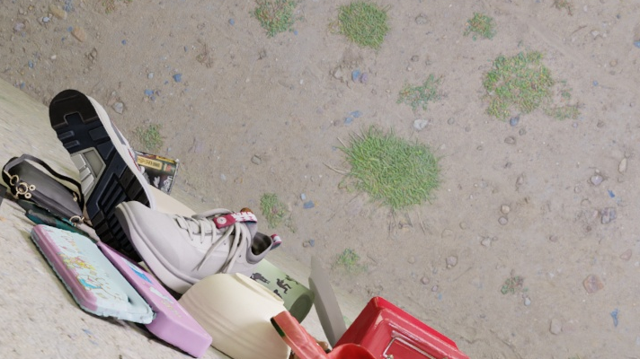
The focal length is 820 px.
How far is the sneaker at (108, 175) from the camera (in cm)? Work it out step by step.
Edges: (57, 94), (140, 260)
Real span across the line of sight: about 25.0 cm
Span in pixels = sqrt((140 - 57)^2 + (260 - 94)^2) = 186 px
Distance = focal length * real span / span in pixels = 820 * 25.0 / 186 = 110.2 cm
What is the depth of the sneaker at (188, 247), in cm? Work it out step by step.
Edges: (120, 224), (280, 237)
Real span across the line of sight: about 19.8 cm
Span in pixels = sqrt((280 - 120)^2 + (237 - 224)^2) = 161 px
Distance = focal length * real span / span in pixels = 820 * 19.8 / 161 = 100.8 cm
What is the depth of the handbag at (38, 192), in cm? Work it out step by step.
Edges: (2, 167), (83, 205)
Real span across the line of sight: about 11.4 cm
Span in pixels = sqrt((83 - 2)^2 + (205 - 167)^2) = 89 px
Distance = focal length * real span / span in pixels = 820 * 11.4 / 89 = 105.0 cm
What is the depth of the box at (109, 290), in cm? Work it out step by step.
Edges: (30, 233), (206, 351)
Real span across the line of sight: about 21.8 cm
Span in pixels = sqrt((206 - 30)^2 + (351 - 233)^2) = 212 px
Distance = focal length * real span / span in pixels = 820 * 21.8 / 212 = 84.3 cm
